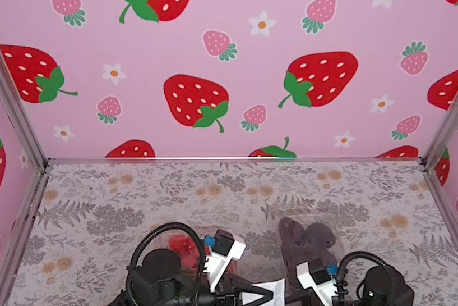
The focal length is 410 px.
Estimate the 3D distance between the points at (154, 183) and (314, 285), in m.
0.66
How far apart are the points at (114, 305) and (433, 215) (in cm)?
89.6
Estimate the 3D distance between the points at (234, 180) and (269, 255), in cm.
27.0
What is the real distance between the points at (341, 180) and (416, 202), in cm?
21.1
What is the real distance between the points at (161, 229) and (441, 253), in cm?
80.4
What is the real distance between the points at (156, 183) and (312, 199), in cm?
44.9
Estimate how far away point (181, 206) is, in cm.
113.2
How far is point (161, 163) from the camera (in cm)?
124.1
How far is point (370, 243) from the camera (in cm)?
105.2
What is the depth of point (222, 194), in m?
1.17
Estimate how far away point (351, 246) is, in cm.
105.0
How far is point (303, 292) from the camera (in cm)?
71.5
